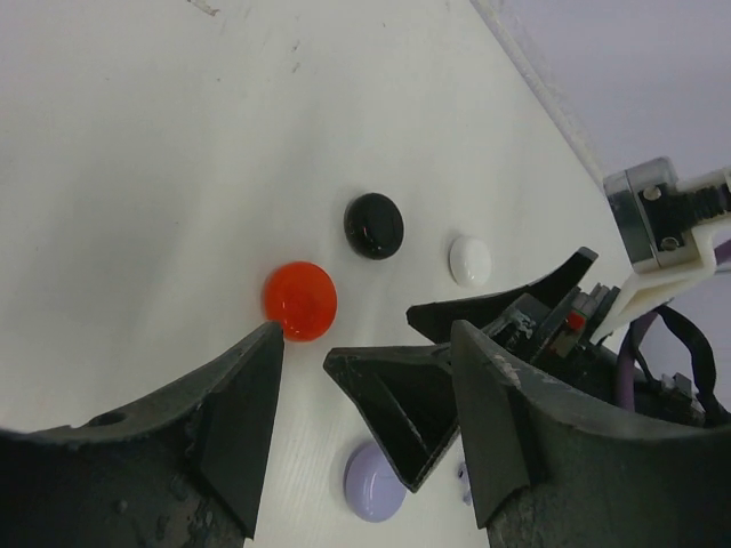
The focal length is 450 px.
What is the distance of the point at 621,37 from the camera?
505mm

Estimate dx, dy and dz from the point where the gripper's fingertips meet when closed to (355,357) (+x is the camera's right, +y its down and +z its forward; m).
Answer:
(-0.006, 0.023, 0.072)

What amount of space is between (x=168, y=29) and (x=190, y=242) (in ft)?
0.396

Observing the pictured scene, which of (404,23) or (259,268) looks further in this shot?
(404,23)

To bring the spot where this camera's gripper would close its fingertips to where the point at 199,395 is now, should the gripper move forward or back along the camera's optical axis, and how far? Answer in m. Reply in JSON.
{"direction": "back", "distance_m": 0.064}

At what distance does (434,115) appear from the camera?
1.376 feet

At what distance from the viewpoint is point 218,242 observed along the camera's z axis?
0.827ft

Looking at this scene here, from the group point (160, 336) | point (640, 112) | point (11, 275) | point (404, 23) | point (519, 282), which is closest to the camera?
point (11, 275)

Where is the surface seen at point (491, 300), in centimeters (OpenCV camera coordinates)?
(7.1, 1.7, 26.8)

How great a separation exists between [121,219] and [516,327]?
0.623ft

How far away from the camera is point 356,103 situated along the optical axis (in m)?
0.346

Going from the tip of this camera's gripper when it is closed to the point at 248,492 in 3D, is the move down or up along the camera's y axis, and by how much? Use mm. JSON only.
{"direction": "down", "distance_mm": 32}

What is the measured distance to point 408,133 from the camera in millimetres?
387

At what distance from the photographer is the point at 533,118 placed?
0.579 metres

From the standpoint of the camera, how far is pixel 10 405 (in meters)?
0.179

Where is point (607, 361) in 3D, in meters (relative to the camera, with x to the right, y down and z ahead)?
(0.099, 0.037, 0.187)

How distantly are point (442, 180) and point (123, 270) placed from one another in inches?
11.23

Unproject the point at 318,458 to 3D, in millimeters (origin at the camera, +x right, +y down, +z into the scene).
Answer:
(-35, 118, 281)

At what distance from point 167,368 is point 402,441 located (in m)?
0.123

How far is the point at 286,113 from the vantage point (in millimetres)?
297

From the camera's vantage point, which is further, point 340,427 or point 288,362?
point 340,427

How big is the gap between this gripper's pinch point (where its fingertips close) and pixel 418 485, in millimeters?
90

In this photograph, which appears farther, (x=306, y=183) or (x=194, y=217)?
(x=306, y=183)

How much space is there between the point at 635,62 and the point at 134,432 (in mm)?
643

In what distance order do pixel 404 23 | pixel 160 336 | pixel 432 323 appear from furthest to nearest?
pixel 404 23
pixel 432 323
pixel 160 336

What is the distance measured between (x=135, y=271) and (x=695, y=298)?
938 millimetres

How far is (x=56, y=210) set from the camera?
0.198 m
